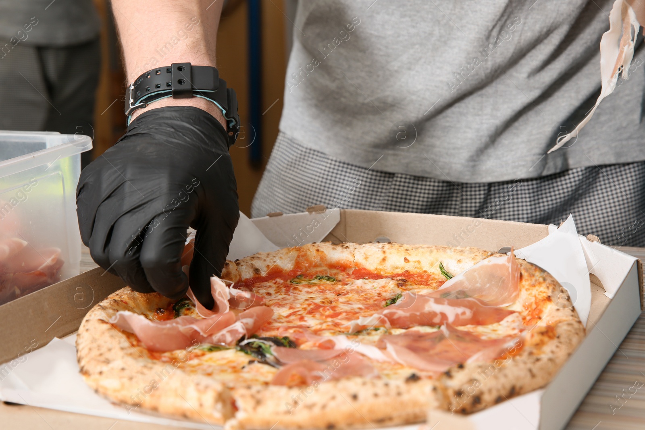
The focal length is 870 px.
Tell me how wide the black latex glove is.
I'd put it at 10.0 cm.
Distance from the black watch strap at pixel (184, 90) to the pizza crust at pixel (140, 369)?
20.1 cm or so.
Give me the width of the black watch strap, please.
I'd say 2.3 cm.
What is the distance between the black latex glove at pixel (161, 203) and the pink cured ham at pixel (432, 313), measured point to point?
It comes to 18.3 cm.
